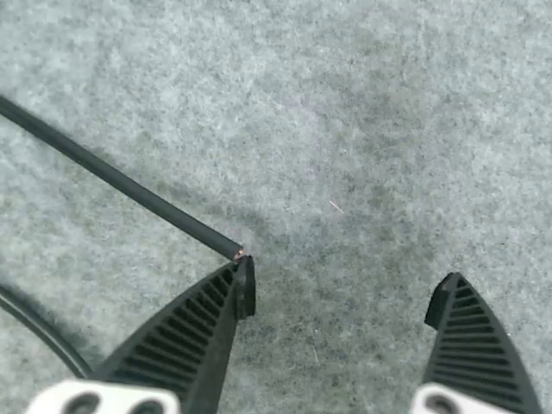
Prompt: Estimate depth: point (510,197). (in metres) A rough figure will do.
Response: It's 0.17 metres away.

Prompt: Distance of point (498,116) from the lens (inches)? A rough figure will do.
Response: 7 inches, roughly.

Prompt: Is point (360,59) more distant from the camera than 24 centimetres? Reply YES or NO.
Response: NO

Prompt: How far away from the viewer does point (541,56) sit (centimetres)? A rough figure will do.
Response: It's 19 centimetres away.

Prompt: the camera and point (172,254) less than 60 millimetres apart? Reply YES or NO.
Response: NO

